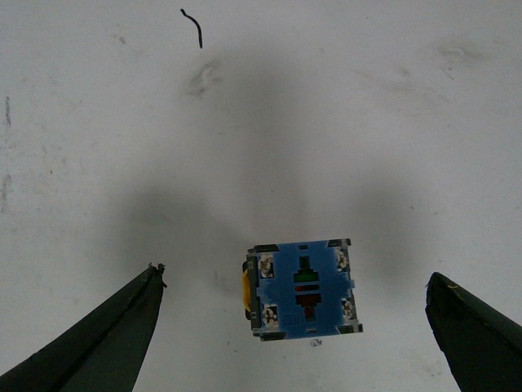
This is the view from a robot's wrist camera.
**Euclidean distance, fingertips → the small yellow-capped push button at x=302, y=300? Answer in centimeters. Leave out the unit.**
1.0

